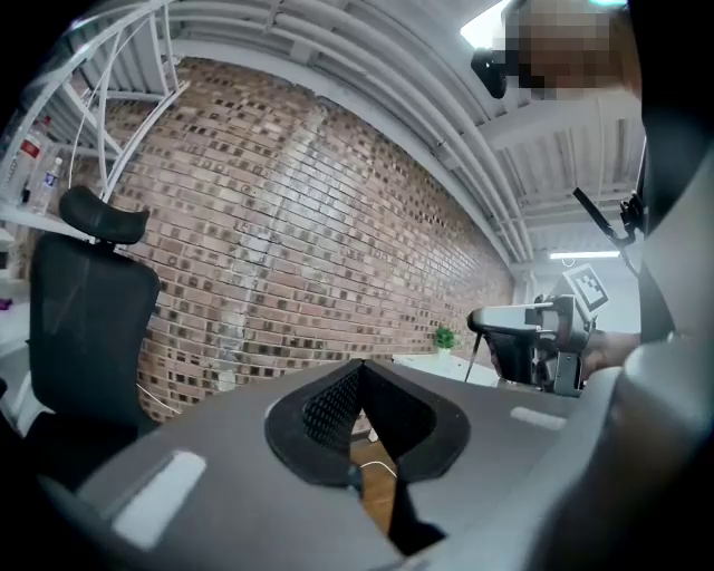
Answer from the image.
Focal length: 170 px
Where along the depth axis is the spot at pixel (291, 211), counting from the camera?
Roughly 78.3 cm.
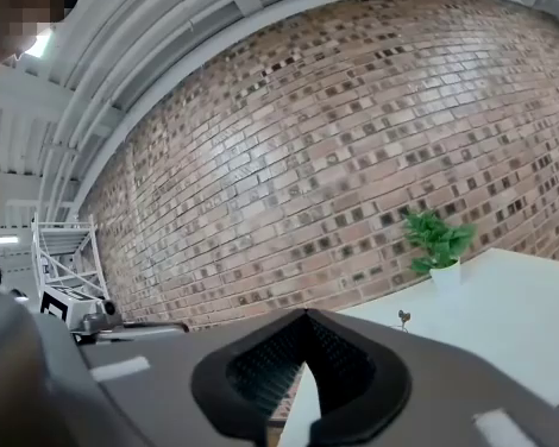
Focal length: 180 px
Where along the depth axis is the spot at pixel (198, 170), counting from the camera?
Roughly 90.8 cm.
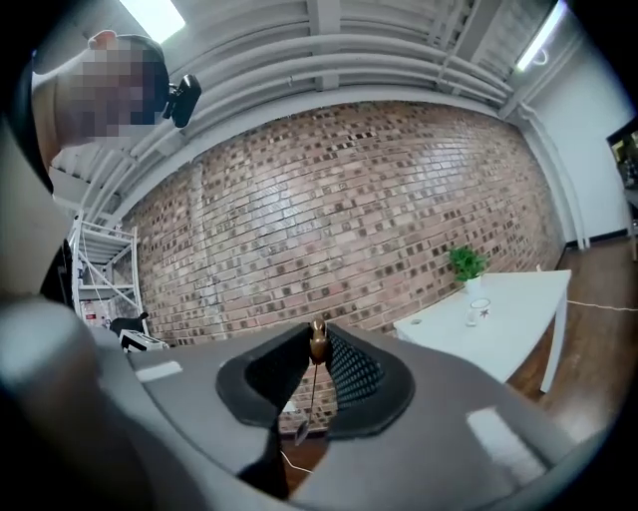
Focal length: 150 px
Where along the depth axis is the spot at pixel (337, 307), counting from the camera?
Roughly 76.2 cm.
